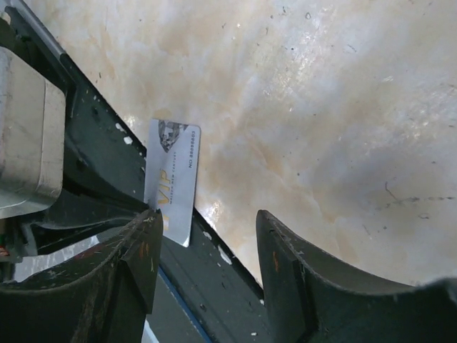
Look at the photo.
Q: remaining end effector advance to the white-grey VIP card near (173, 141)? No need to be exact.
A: Approx. 8cm.
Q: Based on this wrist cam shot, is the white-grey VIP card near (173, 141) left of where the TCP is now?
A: yes
